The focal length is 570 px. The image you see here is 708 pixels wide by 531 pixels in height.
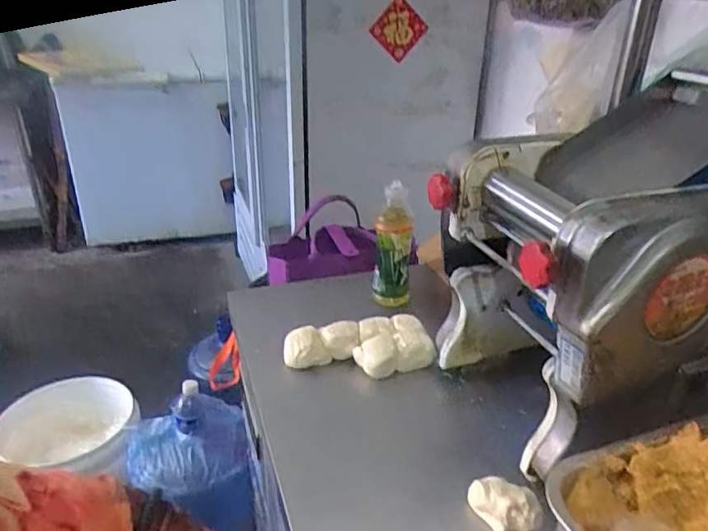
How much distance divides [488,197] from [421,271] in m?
0.442

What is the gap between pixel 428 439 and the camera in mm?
825

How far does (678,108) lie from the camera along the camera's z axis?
778 millimetres

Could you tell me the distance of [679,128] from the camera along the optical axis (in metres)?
0.779

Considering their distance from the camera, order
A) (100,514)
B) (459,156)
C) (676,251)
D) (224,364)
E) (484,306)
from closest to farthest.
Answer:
(100,514)
(676,251)
(459,156)
(484,306)
(224,364)

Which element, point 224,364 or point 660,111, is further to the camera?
point 224,364

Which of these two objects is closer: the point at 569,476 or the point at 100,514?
the point at 100,514

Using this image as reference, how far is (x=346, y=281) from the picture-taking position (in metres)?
1.124

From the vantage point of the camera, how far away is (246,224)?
2.521 meters

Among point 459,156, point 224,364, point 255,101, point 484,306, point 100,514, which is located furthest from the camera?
point 255,101

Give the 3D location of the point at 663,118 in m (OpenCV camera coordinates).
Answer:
(0.435, -0.207, 0.778)

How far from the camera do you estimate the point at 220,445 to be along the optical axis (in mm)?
1290

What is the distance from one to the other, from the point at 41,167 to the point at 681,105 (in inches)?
97.53

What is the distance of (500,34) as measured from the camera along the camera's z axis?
1.544m

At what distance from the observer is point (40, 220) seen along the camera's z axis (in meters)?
2.631

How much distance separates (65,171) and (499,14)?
1.892 m

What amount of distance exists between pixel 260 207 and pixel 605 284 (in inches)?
83.11

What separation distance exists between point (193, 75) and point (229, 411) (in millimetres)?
1300

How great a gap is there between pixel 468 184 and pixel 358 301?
412 millimetres

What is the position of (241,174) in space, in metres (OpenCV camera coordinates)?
(-0.480, -0.391, 2.462)

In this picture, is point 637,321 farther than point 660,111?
No

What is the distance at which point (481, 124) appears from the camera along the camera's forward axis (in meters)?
1.771

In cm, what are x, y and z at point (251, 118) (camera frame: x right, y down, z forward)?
(-35.3, -50.7, 198.0)
